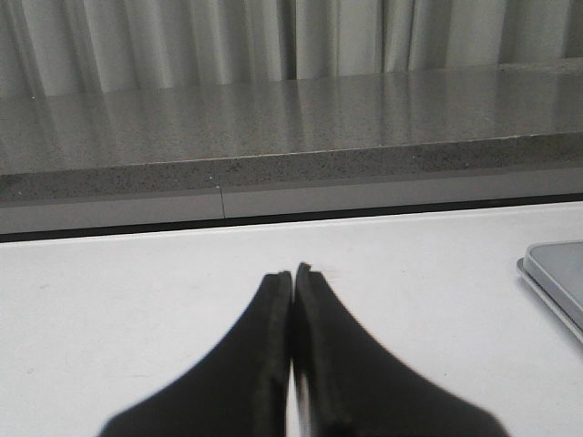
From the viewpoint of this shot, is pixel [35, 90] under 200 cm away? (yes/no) Yes.
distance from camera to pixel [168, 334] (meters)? Around 0.41 m.
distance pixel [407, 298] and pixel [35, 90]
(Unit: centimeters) Around 111 cm.
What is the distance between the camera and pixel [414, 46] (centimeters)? Around 111 cm.
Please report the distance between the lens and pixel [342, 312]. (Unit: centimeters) Around 10 cm.
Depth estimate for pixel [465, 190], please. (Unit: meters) Around 0.59 m.
